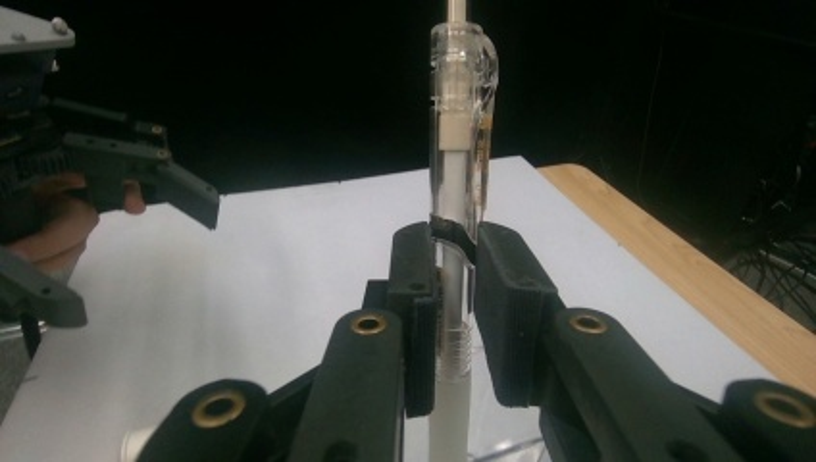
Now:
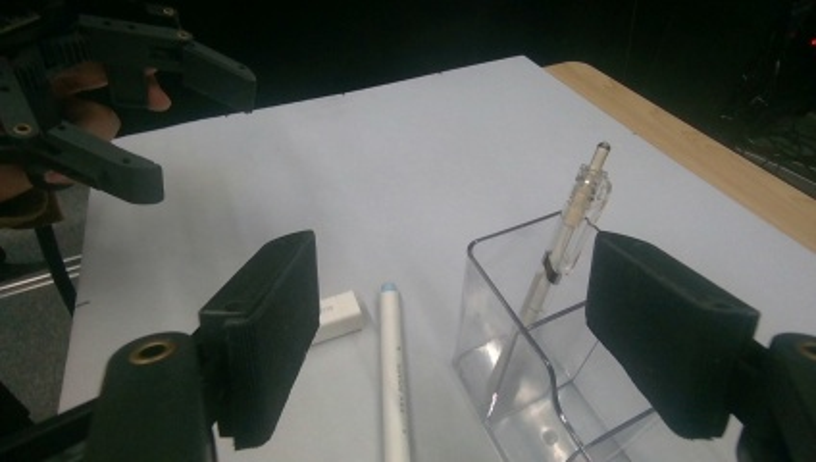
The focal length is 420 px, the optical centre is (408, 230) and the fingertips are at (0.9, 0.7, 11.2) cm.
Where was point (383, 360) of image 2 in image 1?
out of view
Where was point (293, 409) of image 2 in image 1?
out of view
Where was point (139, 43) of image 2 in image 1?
[118, 159]
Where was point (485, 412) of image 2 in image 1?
out of view
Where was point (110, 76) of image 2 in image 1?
[90, 182]
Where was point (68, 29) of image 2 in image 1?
[51, 146]
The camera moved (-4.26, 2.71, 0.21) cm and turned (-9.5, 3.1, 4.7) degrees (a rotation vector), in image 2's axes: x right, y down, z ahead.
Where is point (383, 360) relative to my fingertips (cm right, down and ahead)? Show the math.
Same point in image 1: out of view, so can't triangulate
Estimated depth ≈ 24.3 cm
Right of the camera = (x - centre x) × depth / focal length = (383 - 408) × 24.3 / 420 = -1.4 cm
Down from the camera = (y - centre y) × depth / focal length = (360 - 230) × 24.3 / 420 = 7.5 cm
From the fingertips = (right, down, depth) - fingertips = (-1.4, 7.5, 24.3) - (0.9, 0.7, 11.2) = (-2.3, 6.8, 13.1) cm
If I closed now, would that point be between the fingertips? no
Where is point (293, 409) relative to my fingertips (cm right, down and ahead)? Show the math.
Same point in image 1: out of view, so can't triangulate
Estimated depth ≈ 23.2 cm
Right of the camera = (x - centre x) × depth / focal length = (293 - 408) × 23.2 / 420 = -6.4 cm
Down from the camera = (y - centre y) × depth / focal length = (409 - 230) × 23.2 / 420 = 9.9 cm
From the fingertips = (right, down, depth) - fingertips = (-6.4, 9.9, 23.2) - (0.9, 0.7, 11.2) = (-7.3, 9.2, 12.0) cm
If I closed now, would that point be between the fingertips? no
